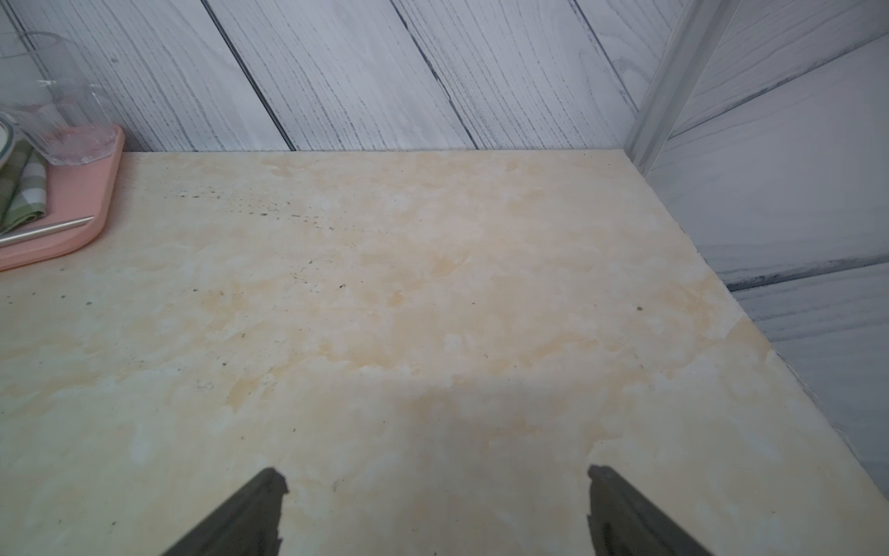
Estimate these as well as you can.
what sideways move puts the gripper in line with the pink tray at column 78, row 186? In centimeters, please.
left: 34.6

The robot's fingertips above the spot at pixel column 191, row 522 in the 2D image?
yes

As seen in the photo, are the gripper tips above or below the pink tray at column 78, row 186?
below

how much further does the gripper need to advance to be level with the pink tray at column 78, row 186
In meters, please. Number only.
0.242

